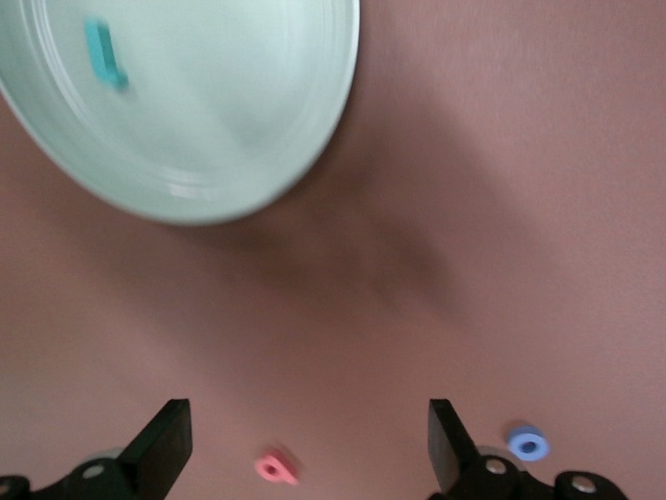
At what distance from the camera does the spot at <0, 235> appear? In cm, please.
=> Estimated at 28.6 cm.
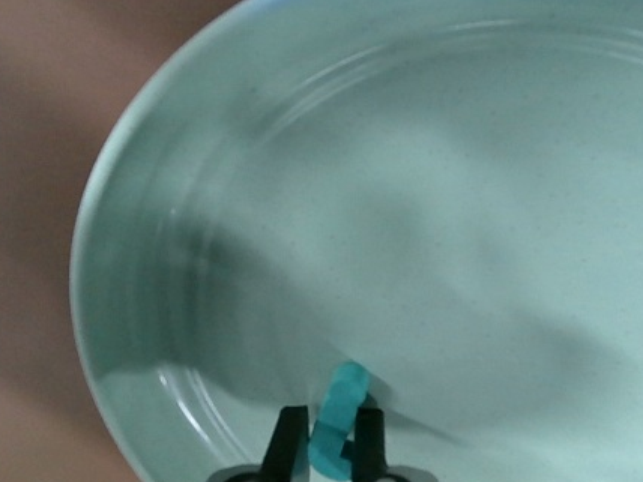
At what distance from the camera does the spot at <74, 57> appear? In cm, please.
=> Estimated at 13.1 cm.
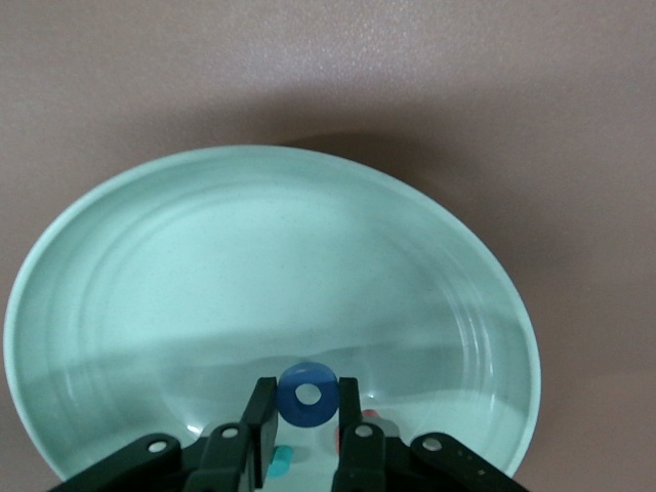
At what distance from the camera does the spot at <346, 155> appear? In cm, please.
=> Estimated at 13.8 cm.
